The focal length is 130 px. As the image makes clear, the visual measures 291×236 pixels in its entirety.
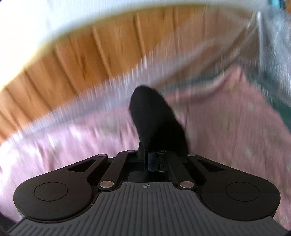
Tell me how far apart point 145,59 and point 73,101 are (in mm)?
204

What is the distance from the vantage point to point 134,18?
0.735 ft

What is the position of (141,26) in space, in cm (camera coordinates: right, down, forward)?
(-1.6, -17.9, 23.9)

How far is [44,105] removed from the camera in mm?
272

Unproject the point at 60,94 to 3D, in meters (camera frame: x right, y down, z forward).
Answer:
(-0.217, -0.044, 0.275)

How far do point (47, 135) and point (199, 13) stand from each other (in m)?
0.517

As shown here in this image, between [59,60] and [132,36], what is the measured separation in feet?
0.536

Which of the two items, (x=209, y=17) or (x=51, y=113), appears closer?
(x=209, y=17)

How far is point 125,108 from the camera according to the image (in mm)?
328

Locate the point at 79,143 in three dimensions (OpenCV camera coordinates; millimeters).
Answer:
(-170, 74, 289)

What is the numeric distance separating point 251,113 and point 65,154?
471 millimetres

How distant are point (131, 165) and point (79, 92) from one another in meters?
0.272

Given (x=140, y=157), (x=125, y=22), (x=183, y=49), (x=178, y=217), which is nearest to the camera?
(x=178, y=217)

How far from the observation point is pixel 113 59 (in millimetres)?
271

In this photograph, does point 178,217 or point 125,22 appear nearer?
point 178,217

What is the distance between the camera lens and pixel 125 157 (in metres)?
0.085

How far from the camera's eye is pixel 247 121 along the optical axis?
0.846 feet

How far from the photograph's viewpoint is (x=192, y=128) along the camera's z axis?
280 mm

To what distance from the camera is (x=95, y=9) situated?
0.618 ft

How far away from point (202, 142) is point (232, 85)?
0.192 metres

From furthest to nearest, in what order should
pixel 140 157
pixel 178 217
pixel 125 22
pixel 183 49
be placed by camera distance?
1. pixel 183 49
2. pixel 125 22
3. pixel 140 157
4. pixel 178 217

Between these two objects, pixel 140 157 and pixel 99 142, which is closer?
pixel 140 157

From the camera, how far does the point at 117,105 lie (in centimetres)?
32.3
